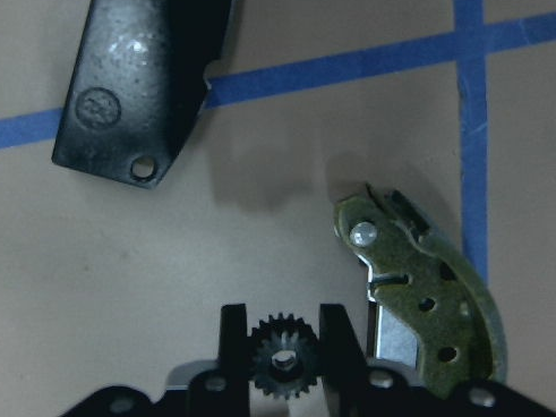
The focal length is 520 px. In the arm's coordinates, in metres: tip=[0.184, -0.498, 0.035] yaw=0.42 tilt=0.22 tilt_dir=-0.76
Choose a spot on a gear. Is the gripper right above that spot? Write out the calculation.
Gear: at (296, 373)
Spot straight below the gripper: (282, 336)
Gap right in the image ≈ 0.001 m
Gap up in the image ≈ -0.002 m
Image right, in the arm's axes = (cos(yaw), sin(yaw)) = (cos(0.42), sin(0.42)) = (0.913, 0.408)
Image up, in the arm's axes = (-sin(yaw), cos(yaw)) = (-0.408, 0.913)
Move = gap right × image right + gap up × image up = 0.001 × (0.913, 0.408) + (-0.002) × (-0.408, 0.913) = (0.002, -0.001) m
New position = tip + move = (0.184, -0.498) + (0.002, -0.001) = (0.186, -0.499) m
Distance to move = √(0.002² + (-0.001)²) = 0.002 m
Lined up (within 0.02 m)? 0.002 < 0.02, so yes
